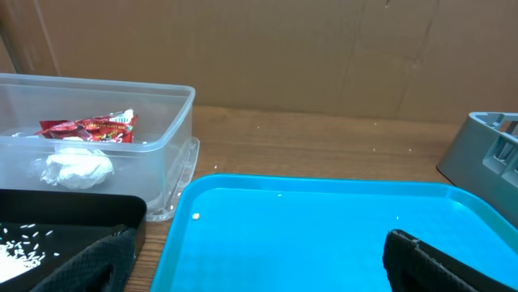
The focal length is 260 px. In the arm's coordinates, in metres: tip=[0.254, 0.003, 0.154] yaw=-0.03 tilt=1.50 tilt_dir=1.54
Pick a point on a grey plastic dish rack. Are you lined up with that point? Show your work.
Grey plastic dish rack: pixel (477, 165)
Going straight down, the gripper lands: below the picture
Offset right in the picture ≈ 0.330 m
Offset up in the picture ≈ 0.253 m
Picture right, in the arm's axes = (cos(yaw), sin(yaw)) = (cos(-0.03), sin(-0.03)) = (1.000, -0.030)
Picture up, in the arm's axes = (-sin(yaw), cos(yaw)) = (0.030, 1.000)
Move = offset right × picture right + offset up × picture up = 0.330 × (1.000, -0.030) + 0.253 × (0.030, 1.000) = (0.338, 0.243) m
Goal = tip + move = (0.254, 0.003) + (0.338, 0.243) = (0.592, 0.246) m
Length of the move = √(0.338² + 0.243²) = 0.416 m
Lined up (within 0.02 m)? 0.416 ≥ 0.02, so no
